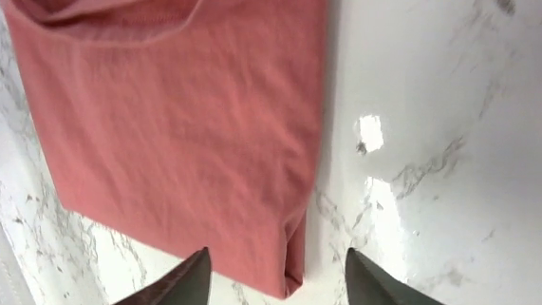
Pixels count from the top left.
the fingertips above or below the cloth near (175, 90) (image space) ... below
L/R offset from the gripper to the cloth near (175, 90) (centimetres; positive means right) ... -6.0
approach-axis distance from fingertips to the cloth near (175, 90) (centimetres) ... 11.2
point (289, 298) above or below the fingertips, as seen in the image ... below
